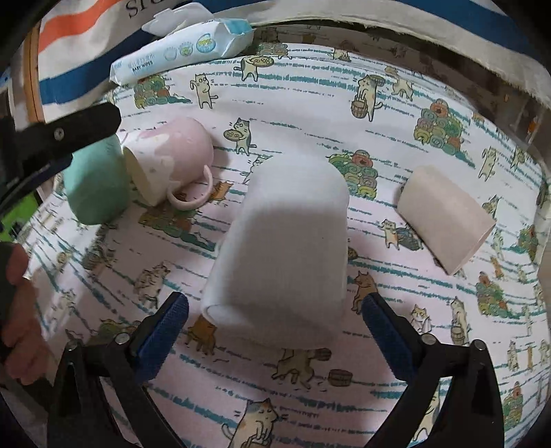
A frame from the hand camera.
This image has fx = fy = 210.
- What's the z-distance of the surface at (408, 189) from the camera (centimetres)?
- 19.1 cm
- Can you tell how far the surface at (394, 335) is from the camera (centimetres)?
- 6.9 cm
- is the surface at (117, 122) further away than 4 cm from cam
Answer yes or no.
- yes
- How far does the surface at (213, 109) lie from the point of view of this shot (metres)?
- 0.236 m
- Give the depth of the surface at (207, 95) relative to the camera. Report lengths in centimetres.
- 22.0 cm
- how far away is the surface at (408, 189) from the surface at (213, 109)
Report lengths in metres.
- 0.256 m
